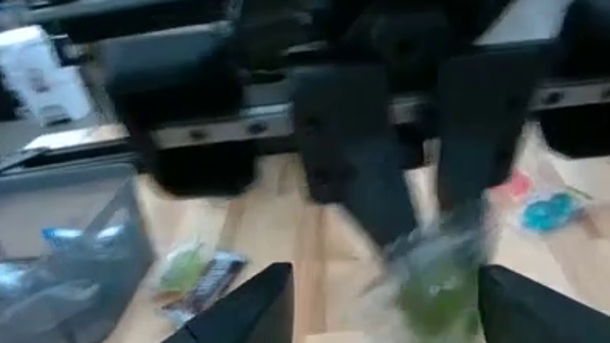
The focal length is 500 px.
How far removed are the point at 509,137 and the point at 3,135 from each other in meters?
4.08

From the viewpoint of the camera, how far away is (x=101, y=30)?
925mm

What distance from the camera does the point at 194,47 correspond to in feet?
0.51

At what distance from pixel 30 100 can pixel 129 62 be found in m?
3.95

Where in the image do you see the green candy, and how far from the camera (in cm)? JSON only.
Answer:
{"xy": [440, 294], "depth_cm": 11.8}

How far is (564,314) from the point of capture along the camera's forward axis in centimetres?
7.5

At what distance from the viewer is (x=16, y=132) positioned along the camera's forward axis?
11.950 ft

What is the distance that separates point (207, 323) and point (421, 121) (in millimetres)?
111

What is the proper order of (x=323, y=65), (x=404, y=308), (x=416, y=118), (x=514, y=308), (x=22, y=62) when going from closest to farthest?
(x=514, y=308)
(x=404, y=308)
(x=323, y=65)
(x=416, y=118)
(x=22, y=62)

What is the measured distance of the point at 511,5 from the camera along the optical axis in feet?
1.61

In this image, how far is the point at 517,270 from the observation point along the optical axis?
339mm

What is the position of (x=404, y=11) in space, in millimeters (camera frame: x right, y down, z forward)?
(30, -48, 151)

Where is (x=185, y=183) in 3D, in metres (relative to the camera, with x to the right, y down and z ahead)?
(-0.043, 0.005, 0.186)

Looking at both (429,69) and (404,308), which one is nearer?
(404,308)

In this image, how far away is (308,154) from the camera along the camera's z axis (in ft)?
0.51

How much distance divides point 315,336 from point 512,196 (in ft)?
0.69

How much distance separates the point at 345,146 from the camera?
145mm

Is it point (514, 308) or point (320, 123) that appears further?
point (320, 123)
